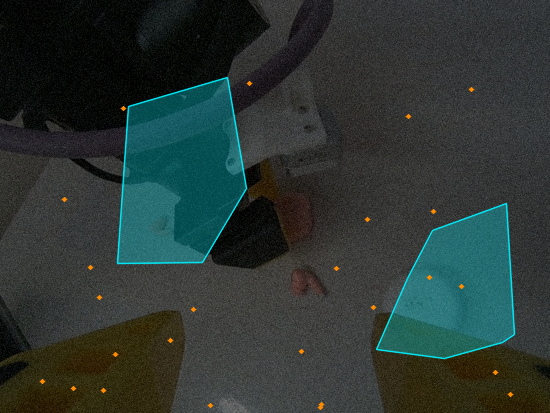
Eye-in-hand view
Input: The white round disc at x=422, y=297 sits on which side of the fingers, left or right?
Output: right
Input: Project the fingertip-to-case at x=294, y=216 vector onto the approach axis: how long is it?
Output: around 193 mm
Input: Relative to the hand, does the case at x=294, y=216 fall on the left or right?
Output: right
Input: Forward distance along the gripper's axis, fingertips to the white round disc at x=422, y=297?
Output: around 101 mm
